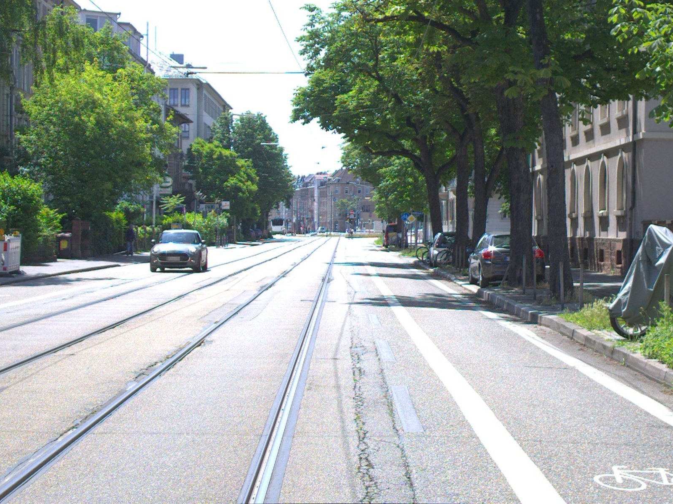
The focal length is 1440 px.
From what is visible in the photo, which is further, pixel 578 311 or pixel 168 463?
pixel 578 311

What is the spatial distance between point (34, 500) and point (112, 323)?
48.2 ft

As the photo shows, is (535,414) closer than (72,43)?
Yes

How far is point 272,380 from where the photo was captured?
14431 millimetres

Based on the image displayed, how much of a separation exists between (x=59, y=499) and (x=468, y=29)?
31.7m

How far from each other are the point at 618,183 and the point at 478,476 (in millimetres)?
38427

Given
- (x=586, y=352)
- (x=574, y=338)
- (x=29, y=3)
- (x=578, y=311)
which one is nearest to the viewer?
(x=586, y=352)

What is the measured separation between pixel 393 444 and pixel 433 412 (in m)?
1.74

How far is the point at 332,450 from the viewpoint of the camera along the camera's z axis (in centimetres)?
1005

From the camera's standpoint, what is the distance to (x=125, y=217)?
68093 mm

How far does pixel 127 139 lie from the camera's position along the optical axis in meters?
68.1

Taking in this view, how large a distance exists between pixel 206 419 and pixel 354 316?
14069 millimetres

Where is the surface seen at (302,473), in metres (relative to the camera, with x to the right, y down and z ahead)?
(-0.22, 1.38, 9.05)

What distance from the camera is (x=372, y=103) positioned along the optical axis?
61.4 metres

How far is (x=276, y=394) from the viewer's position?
1332cm

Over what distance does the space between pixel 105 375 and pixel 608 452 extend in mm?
6283

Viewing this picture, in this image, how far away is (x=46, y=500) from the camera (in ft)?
26.6

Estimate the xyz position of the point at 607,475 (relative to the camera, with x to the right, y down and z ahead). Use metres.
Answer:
(1.74, 1.42, 9.23)

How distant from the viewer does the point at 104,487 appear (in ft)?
28.2

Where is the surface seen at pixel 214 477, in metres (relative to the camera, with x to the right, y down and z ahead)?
(-0.75, 1.38, 8.84)

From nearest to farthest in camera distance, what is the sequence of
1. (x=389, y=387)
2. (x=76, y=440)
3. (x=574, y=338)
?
(x=76, y=440), (x=389, y=387), (x=574, y=338)

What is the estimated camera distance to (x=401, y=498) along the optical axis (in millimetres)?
8281
